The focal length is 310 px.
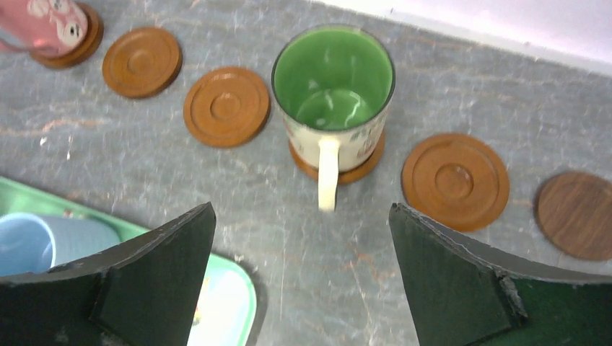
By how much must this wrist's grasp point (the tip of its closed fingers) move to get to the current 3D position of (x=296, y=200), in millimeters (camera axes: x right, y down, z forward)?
(-7, 13, 203)

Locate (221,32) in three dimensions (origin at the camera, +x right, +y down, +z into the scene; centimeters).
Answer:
(-11.4, -19.6, 43.0)

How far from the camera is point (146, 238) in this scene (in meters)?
0.099

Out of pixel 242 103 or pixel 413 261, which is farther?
pixel 242 103

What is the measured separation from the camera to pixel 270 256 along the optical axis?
33.9cm

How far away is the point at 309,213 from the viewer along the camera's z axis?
1.139ft

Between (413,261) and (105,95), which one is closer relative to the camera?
(413,261)

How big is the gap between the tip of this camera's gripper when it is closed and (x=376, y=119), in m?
0.126

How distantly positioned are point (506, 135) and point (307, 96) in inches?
9.04

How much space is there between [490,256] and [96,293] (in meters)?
0.095

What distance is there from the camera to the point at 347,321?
12.32 inches

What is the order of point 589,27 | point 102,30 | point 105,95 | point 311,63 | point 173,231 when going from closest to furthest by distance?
point 173,231 → point 311,63 → point 589,27 → point 105,95 → point 102,30

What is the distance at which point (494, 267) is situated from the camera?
0.238ft

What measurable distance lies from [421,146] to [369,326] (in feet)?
0.642

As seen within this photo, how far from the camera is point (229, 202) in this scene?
14.19 inches

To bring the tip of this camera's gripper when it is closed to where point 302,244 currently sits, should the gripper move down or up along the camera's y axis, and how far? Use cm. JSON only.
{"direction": "down", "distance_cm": 6.0}

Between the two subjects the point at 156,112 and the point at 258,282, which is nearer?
the point at 258,282

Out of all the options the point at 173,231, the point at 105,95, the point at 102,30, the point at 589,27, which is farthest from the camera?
the point at 102,30

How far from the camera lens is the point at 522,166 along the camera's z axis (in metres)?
0.337

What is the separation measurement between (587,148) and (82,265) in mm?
447

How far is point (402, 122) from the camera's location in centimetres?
36.6

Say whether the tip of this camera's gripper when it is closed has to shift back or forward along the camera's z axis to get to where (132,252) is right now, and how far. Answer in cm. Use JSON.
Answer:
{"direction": "back", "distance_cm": 6.3}

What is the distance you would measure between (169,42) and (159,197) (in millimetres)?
213

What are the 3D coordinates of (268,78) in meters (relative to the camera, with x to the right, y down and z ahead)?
(-0.047, -0.123, 0.401)

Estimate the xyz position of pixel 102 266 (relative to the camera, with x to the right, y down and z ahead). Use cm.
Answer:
(-4.9, 2.2, 7.5)

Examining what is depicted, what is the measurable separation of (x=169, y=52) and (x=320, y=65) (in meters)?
0.239

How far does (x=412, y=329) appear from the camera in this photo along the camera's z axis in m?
0.305
